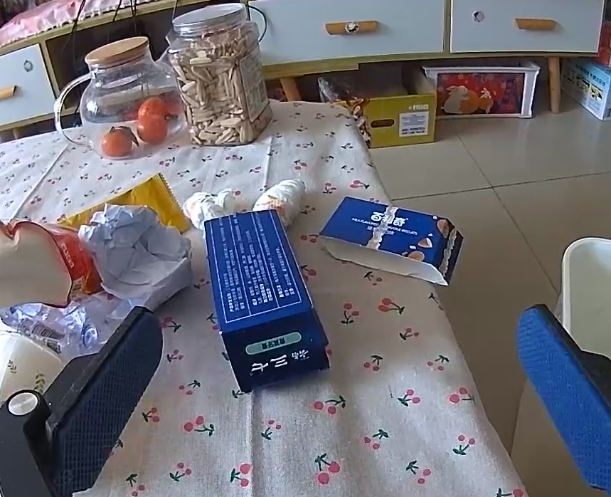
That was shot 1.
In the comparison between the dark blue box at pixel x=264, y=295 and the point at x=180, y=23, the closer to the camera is the dark blue box at pixel x=264, y=295.
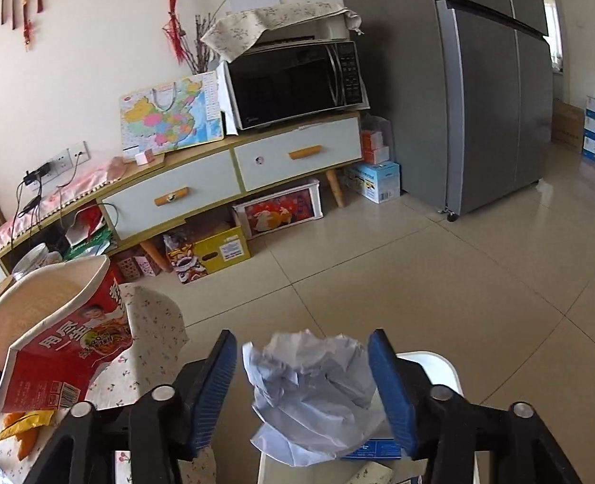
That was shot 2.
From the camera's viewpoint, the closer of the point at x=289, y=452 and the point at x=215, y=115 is the point at x=289, y=452.
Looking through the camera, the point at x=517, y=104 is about 32.6 inches away.
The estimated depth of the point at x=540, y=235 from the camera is 32.7 inches.
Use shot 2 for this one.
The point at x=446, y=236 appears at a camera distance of 36.9 inches.
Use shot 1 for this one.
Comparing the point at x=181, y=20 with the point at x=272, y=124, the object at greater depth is the point at x=272, y=124.
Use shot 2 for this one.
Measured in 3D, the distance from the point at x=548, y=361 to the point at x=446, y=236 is 22.4 inches.
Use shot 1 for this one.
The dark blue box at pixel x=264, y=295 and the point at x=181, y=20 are 13.1 inches apart.
